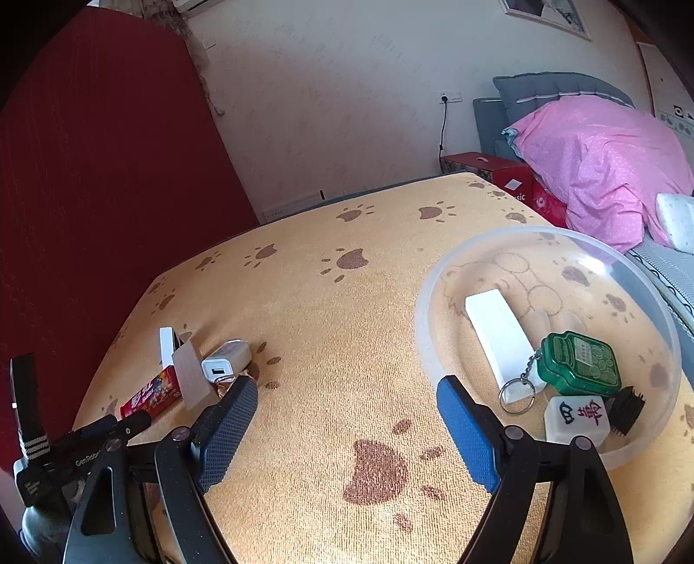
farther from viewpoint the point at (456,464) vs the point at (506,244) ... The point at (506,244).
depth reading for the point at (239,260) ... 16 inches.
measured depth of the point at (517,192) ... 41 inches.
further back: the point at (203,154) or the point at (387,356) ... The point at (203,154).
